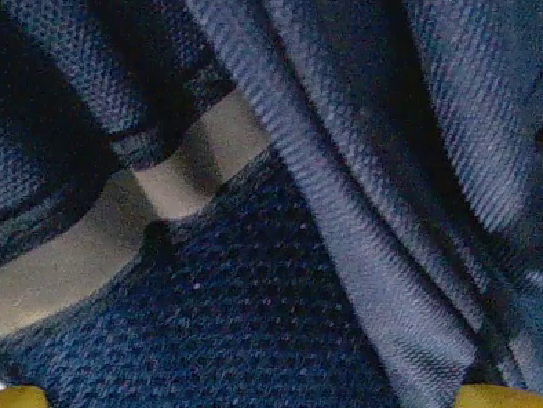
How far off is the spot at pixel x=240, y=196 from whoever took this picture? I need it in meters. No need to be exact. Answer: Roughly 0.09 meters.
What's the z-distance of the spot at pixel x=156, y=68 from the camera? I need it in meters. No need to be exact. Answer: Its depth is about 0.08 meters.
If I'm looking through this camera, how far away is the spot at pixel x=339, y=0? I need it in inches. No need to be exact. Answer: Roughly 3 inches.
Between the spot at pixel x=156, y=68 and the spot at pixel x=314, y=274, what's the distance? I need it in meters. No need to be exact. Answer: Around 0.04 meters, point to point.
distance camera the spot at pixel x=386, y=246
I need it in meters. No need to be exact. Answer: I'd estimate 0.08 meters.
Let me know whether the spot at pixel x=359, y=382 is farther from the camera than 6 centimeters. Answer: yep
